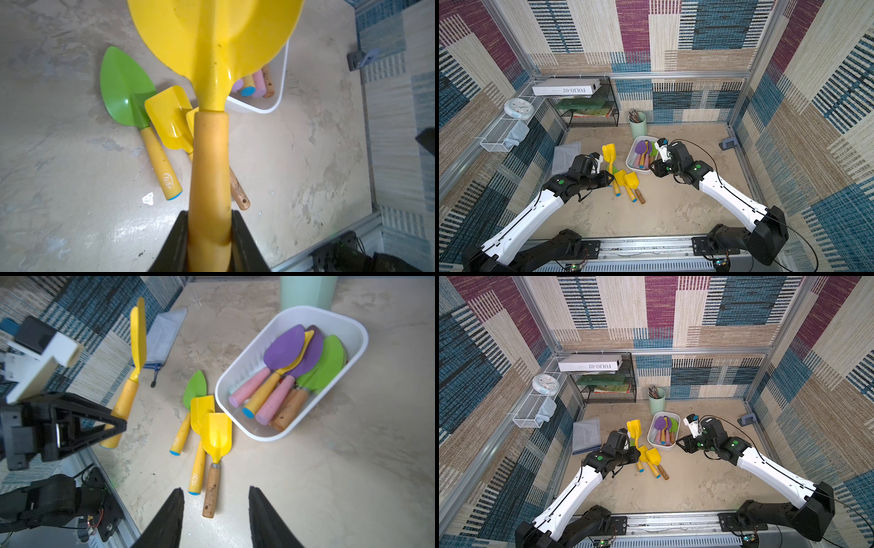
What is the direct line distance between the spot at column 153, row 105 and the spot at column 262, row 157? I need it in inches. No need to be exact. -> 9 inches.
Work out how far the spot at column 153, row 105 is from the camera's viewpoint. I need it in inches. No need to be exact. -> 8 inches.
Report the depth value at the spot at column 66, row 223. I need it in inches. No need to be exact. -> 7 inches.
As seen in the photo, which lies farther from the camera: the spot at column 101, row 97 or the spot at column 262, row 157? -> The spot at column 262, row 157.
